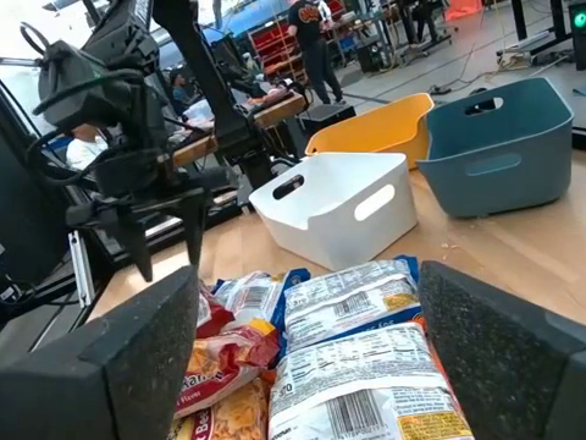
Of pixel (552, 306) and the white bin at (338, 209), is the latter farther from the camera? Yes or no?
Yes.

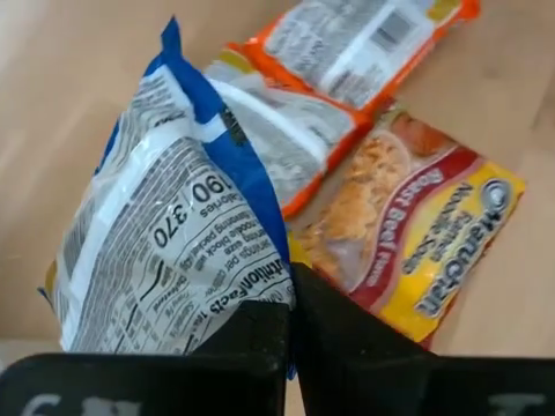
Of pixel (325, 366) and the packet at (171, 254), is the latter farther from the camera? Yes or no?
Yes.

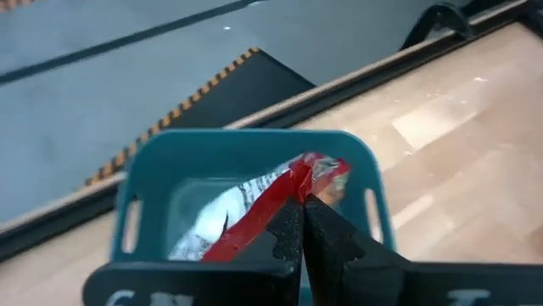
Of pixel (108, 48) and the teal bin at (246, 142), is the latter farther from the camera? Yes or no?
No.

